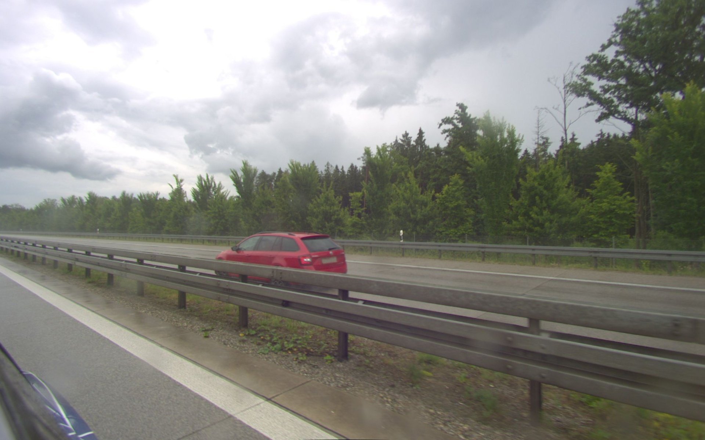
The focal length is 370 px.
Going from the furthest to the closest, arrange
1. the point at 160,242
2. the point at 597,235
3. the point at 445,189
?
the point at 160,242
the point at 445,189
the point at 597,235

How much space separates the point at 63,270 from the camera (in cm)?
1252

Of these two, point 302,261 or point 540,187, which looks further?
point 540,187

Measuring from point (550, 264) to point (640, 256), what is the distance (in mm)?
2633

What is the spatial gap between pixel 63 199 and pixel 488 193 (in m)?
80.2

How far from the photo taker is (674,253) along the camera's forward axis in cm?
1155

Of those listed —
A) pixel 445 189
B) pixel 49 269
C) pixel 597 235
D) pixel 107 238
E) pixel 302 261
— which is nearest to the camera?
pixel 302 261

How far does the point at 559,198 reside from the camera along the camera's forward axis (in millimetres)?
16364

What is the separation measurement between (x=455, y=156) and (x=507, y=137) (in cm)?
3228

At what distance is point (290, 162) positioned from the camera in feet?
91.8

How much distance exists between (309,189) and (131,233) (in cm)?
3498

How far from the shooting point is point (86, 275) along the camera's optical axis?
1144 centimetres

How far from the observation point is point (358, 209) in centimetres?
2496

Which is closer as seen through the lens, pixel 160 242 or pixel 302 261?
pixel 302 261

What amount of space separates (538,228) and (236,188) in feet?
81.2

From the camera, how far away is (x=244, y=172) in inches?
1253

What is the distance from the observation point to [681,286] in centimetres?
888

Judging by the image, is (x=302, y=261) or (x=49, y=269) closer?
(x=302, y=261)

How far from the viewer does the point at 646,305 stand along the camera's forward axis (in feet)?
7.65

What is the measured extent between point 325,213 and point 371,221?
3.62 metres

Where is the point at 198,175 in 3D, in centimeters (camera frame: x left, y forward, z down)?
(1506, 3721, -430)

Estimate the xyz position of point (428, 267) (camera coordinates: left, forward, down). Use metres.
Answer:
(-1.51, 6.78, 0.89)

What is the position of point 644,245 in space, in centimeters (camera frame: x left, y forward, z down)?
(-1163, 1430, 101)
